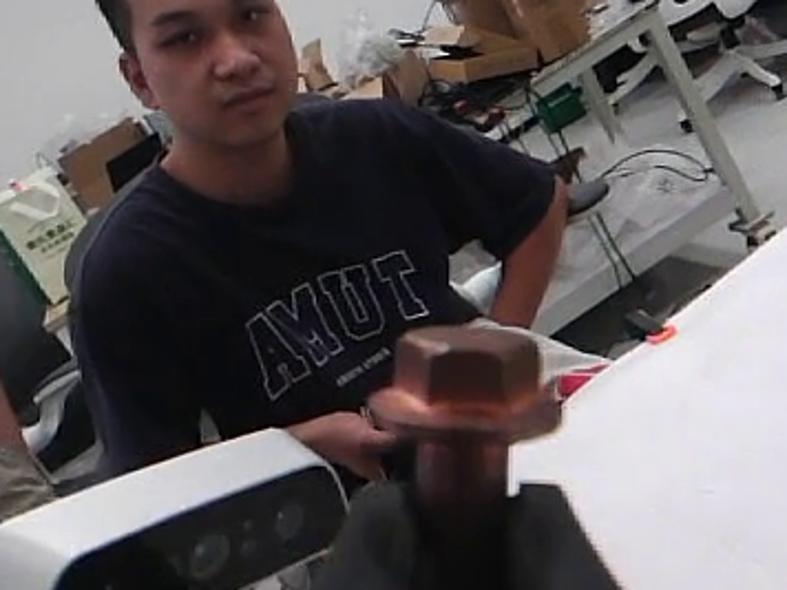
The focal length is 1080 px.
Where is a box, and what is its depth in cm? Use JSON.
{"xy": [500, 56], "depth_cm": 221.9}
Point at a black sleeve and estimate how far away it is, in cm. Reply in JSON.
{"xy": [135, 376], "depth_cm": 110.0}
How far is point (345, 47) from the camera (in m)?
2.430
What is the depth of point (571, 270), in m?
2.439
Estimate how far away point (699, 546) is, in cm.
53.8
